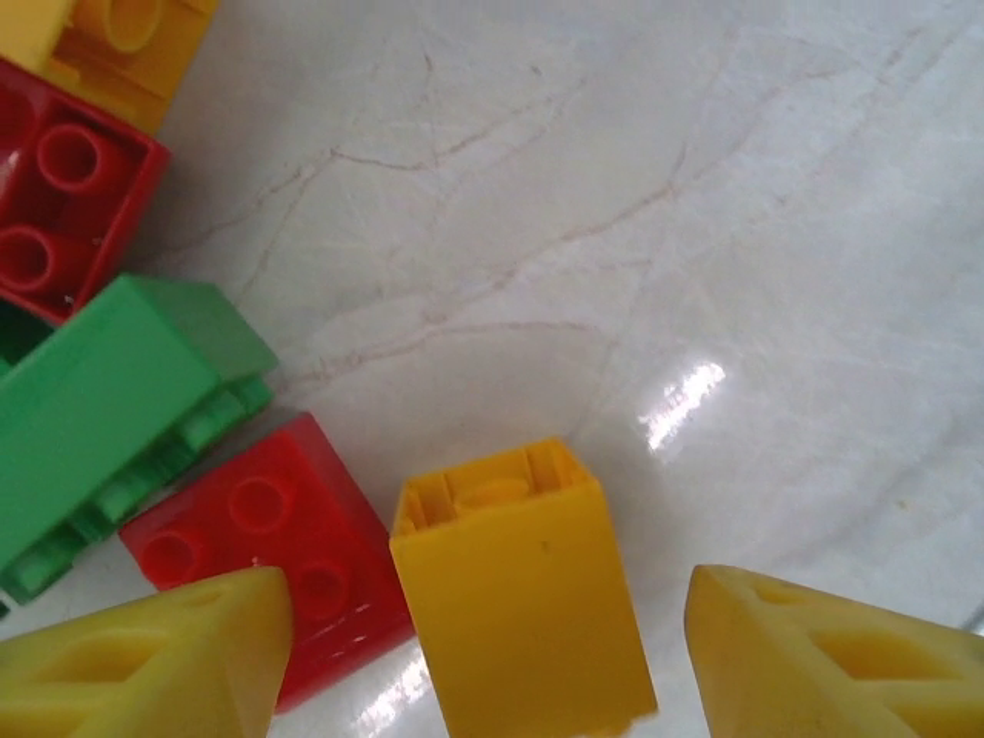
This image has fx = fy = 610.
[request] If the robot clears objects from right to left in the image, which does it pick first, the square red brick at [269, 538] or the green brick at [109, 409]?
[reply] the square red brick
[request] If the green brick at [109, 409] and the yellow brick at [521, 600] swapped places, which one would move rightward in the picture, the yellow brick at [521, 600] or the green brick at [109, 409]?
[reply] the green brick
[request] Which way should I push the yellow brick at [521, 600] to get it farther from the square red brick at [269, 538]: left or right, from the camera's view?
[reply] right
